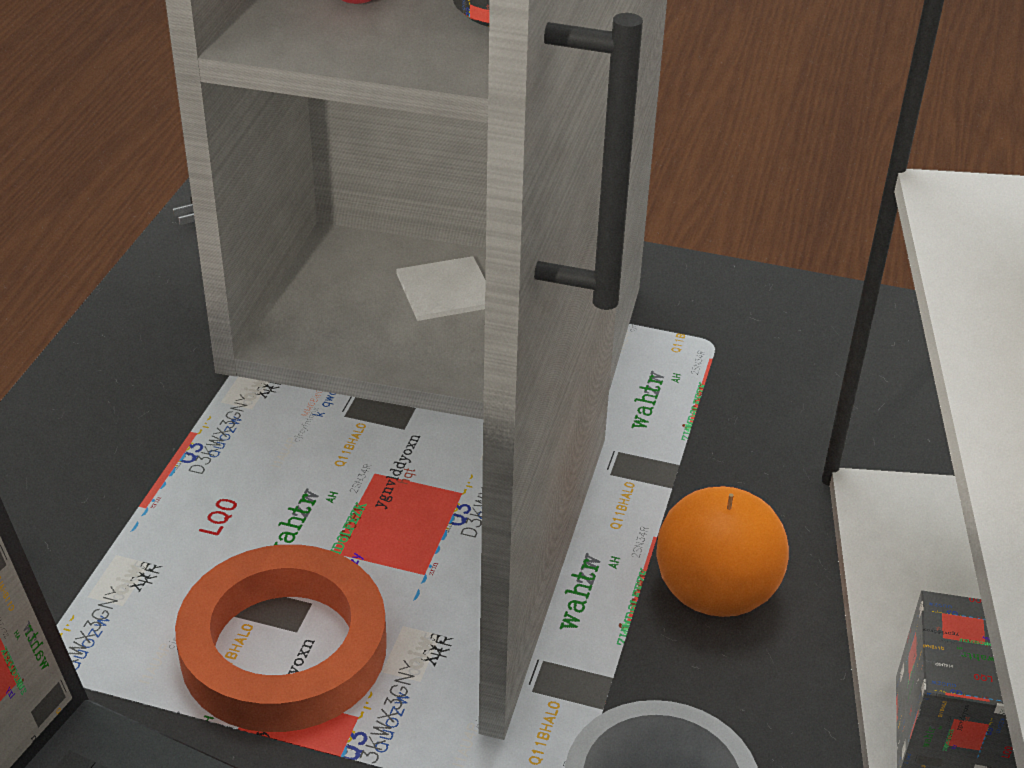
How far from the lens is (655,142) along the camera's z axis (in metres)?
2.51

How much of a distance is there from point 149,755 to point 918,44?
52.6cm

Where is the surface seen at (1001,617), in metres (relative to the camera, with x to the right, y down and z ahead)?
(0.182, 0.087, 0.565)

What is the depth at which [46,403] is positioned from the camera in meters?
0.99

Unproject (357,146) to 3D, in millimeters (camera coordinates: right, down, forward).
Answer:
(-110, -169, 1079)

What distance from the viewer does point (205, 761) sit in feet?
2.52

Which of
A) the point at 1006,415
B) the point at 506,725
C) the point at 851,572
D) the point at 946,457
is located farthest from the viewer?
the point at 946,457

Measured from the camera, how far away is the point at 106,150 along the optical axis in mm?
2449

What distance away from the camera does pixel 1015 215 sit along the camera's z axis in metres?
0.77

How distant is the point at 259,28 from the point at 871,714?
51.9 cm

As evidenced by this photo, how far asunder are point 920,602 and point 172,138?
1.94m

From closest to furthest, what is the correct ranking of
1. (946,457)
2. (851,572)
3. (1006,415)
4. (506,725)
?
(1006,415)
(506,725)
(851,572)
(946,457)

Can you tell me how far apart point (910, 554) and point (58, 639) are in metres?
0.48

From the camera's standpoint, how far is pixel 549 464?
2.509 feet

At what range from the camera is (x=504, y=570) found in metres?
0.71

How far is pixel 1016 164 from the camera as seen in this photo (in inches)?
97.75

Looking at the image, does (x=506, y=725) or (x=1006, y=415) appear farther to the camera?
(x=506, y=725)

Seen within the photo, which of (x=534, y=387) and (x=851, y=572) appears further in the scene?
(x=851, y=572)

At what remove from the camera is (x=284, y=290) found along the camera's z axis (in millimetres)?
1064

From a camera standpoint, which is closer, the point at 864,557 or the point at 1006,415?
the point at 1006,415

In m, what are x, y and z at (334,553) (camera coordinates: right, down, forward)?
(-0.101, 0.096, 0.861)

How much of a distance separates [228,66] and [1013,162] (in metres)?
1.91

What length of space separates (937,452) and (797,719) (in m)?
0.24
